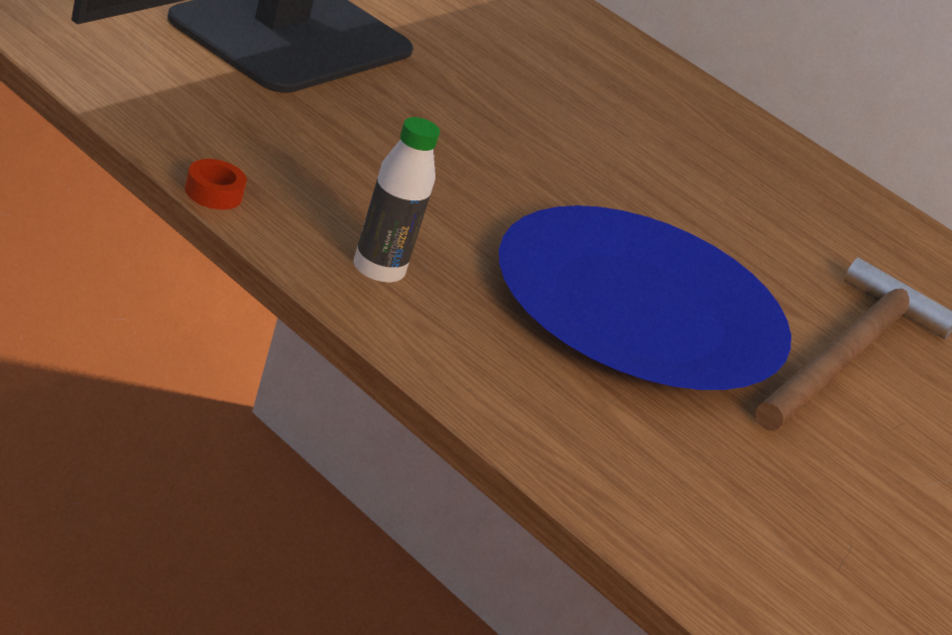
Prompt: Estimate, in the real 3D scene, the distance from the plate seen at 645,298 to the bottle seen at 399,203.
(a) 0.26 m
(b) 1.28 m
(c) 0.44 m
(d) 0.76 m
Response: (a) 0.26 m

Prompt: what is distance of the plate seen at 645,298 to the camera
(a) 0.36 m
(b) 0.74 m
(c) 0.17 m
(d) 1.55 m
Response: (d) 1.55 m

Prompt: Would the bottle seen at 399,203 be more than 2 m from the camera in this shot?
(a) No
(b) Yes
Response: (a) No

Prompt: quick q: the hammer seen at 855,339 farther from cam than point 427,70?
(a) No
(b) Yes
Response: (a) No

